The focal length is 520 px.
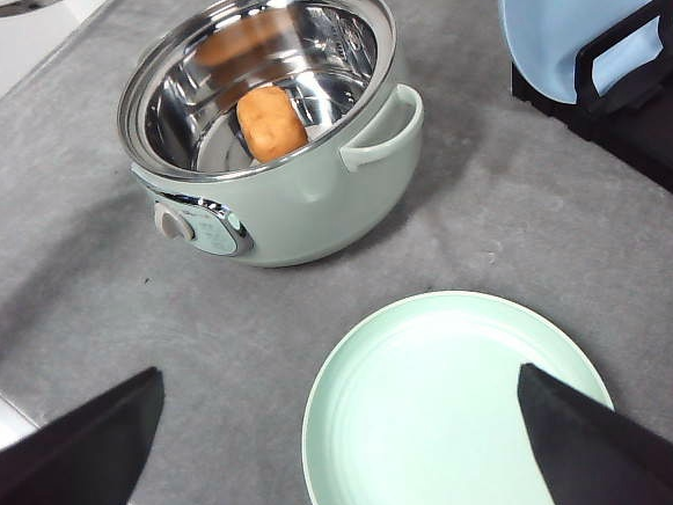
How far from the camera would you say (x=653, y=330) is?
1.181 ft

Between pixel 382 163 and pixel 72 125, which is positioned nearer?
pixel 382 163

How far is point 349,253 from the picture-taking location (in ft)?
1.527

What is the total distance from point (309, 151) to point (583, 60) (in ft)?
0.791

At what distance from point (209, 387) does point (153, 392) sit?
0.331m

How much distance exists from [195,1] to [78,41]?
0.201 m

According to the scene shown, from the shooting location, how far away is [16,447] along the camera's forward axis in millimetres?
87

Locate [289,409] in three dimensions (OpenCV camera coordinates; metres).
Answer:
(-0.036, 0.120, 0.401)

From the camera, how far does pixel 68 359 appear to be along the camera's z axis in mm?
488

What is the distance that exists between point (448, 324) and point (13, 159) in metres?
0.620

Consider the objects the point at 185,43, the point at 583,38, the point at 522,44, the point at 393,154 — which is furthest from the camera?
the point at 185,43

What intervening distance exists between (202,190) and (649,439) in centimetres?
33.4

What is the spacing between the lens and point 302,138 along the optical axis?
0.456 m

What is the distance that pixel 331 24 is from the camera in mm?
465

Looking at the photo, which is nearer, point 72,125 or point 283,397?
point 283,397

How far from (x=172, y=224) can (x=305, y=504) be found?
0.759 feet

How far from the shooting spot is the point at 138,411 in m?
0.108

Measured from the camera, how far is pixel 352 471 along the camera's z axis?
0.354m

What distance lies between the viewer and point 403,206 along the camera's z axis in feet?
1.566

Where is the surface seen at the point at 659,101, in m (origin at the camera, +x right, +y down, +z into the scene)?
(0.279, -0.131, 0.453)

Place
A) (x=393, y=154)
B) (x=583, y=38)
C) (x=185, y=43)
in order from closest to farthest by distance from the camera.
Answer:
1. (x=393, y=154)
2. (x=583, y=38)
3. (x=185, y=43)

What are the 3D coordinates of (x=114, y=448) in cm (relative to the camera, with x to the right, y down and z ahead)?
(-4.2, 3.7, 10.0)

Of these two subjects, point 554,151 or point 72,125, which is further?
point 72,125
